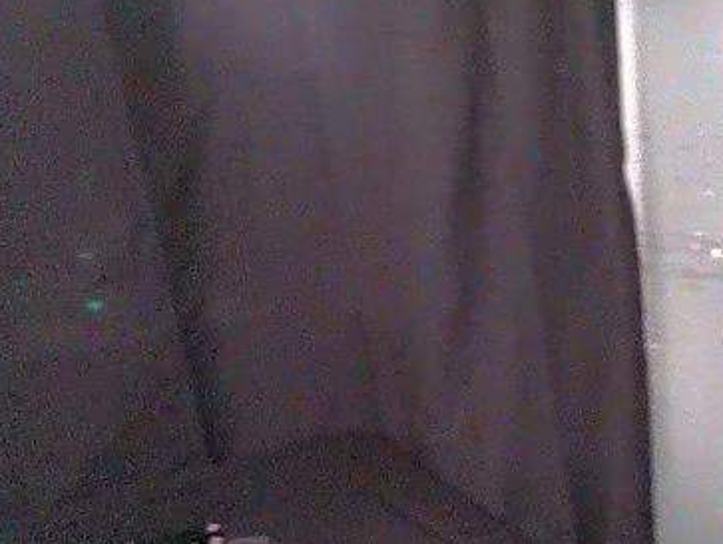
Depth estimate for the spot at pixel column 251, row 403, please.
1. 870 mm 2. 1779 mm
1
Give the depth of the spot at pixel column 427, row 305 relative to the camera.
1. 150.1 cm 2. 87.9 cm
2
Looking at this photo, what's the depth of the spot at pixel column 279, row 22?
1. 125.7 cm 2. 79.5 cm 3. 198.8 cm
2
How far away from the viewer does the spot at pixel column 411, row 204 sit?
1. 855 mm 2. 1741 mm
1
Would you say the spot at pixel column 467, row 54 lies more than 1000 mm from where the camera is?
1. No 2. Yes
1
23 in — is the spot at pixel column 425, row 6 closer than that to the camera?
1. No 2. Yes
1
